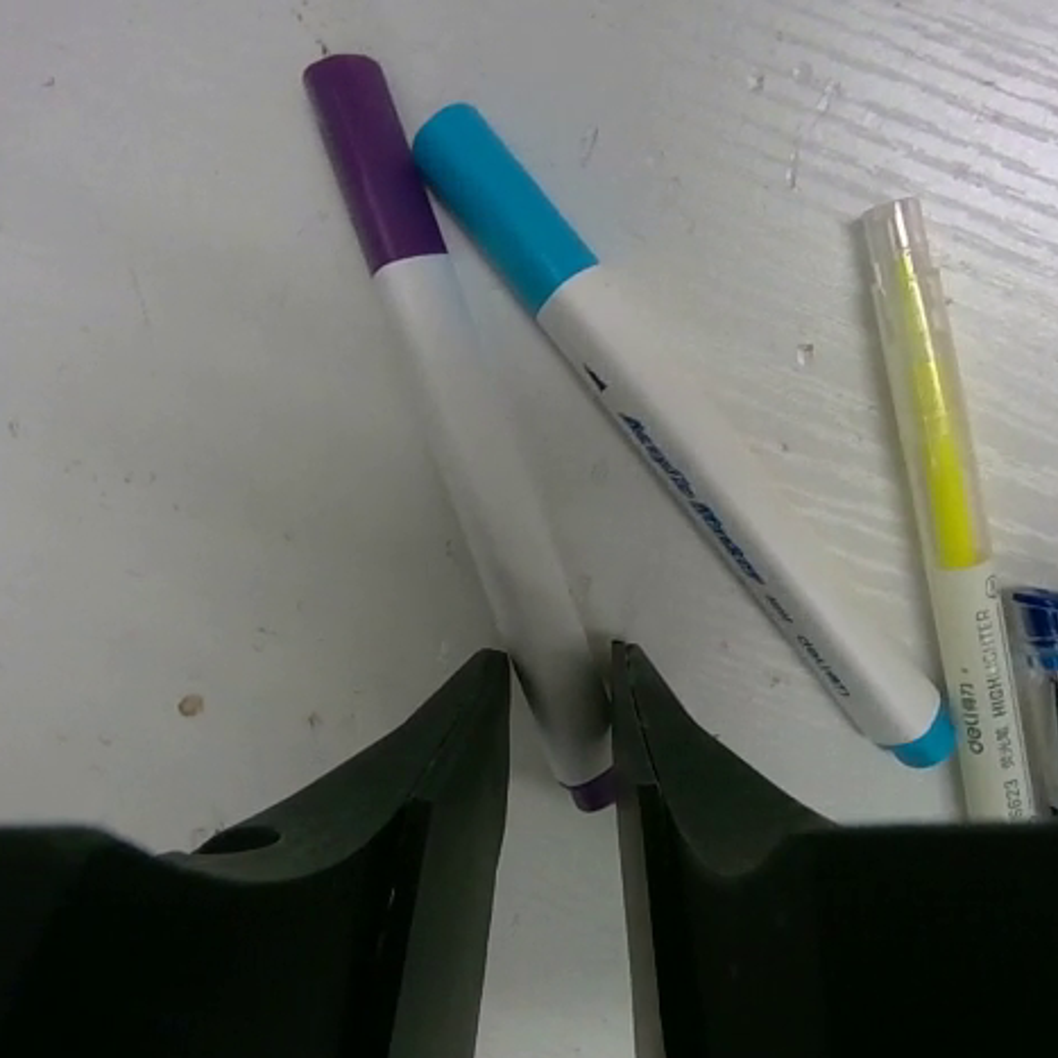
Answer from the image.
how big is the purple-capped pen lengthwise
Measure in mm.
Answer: 127
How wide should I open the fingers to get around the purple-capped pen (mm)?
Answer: 14
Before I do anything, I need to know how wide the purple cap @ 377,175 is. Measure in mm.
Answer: 12
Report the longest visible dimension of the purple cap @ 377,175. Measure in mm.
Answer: 31
